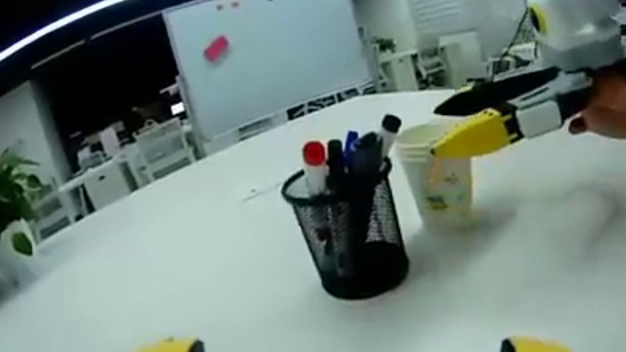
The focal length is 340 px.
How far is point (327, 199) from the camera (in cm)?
22.7
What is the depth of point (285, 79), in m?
1.419
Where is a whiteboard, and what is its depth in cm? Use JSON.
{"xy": [295, 52], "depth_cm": 141.8}
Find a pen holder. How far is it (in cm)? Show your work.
Location: (348, 224)
Opposite edges: (307, 240), (398, 223)
Apparent size = sqrt((398 - 307)^2 + (240 - 223)^2) = 93 px
Physical size ≈ 7.2 cm
Depth = focal length * physical size / apparent size = 340 * 7.2 / 93 = 26.3 cm
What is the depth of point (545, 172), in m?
0.368
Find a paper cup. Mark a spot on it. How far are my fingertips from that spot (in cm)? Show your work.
Where the fingertips would meet: at (346, 312), depth ≈ 12.4 cm
Paper cup: at (441, 180), depth ≈ 29.3 cm
Ahead = object depth - fingertip depth = 29.3 - 12.4 = 16.9 cm
Right of the fingertips ≈ 8.1 cm
Down from the fingertips ≈ -5.2 cm
Distance = sqrt(ahead^2 + right^2 + down^2) = sqrt(16.9^2 + 8.1^2 + (-5.2)^2) = 19.4 cm
